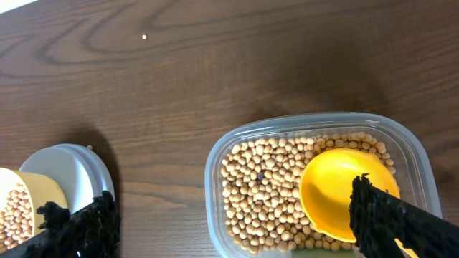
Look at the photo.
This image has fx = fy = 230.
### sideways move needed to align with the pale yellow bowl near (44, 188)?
20 centimetres left, roughly.

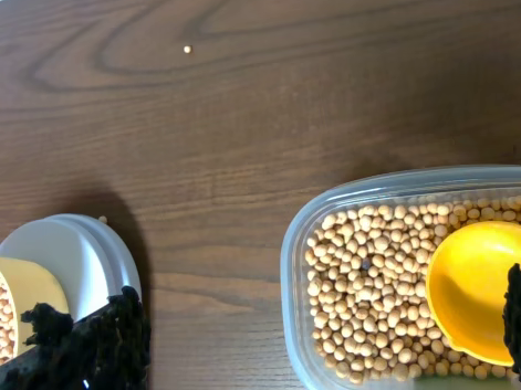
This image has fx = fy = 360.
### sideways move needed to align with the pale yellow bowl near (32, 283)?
20 centimetres left, roughly.

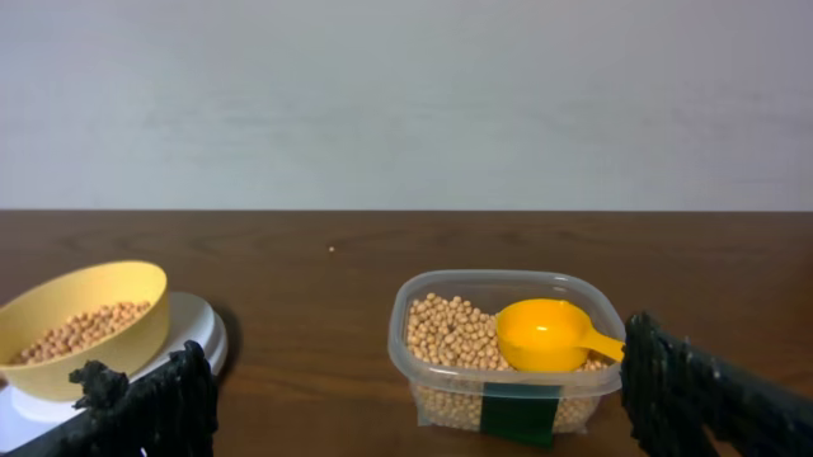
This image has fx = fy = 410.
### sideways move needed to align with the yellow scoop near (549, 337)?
10 centimetres right, roughly.

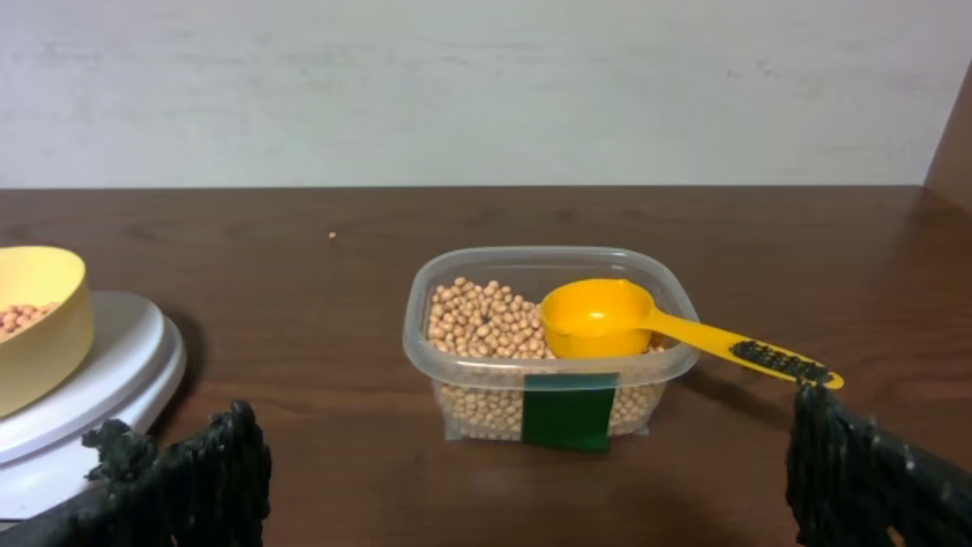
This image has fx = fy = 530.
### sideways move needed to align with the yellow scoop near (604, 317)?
5 centimetres right, roughly.

